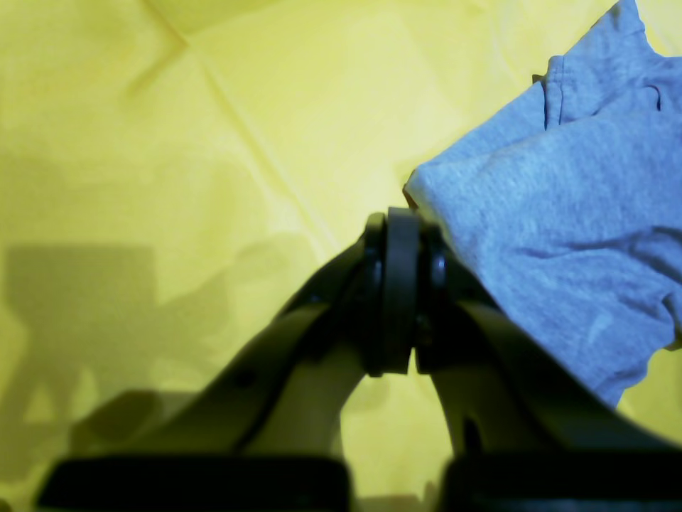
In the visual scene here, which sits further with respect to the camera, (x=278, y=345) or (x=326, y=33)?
(x=326, y=33)

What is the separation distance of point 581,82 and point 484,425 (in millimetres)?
331

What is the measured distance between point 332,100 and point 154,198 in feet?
0.347

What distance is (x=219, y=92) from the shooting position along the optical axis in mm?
196

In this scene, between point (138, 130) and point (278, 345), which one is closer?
point (278, 345)

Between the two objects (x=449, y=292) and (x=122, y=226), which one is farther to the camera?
(x=122, y=226)

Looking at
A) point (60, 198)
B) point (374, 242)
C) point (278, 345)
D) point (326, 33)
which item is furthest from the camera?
point (326, 33)

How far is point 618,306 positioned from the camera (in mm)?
237

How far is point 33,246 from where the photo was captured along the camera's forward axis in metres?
0.161

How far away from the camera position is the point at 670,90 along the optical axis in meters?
0.319

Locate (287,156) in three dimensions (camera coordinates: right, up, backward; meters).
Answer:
(-0.026, 0.050, -0.200)

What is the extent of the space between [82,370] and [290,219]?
0.100 metres

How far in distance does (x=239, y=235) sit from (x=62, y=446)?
10.0cm

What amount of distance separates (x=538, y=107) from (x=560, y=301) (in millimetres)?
152

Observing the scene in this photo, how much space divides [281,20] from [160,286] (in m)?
0.156

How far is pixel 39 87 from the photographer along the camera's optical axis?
173 millimetres

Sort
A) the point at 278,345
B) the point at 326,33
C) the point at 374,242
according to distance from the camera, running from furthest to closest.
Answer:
the point at 326,33 > the point at 374,242 > the point at 278,345

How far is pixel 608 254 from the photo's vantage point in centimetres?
24.6

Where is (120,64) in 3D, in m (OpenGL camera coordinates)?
(-0.096, 0.085, -0.185)

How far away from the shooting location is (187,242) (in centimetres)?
17.4

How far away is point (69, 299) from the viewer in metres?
0.159

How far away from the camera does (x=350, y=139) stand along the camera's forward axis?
8.49 inches

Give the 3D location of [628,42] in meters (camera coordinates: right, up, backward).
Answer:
(0.266, 0.199, -0.324)
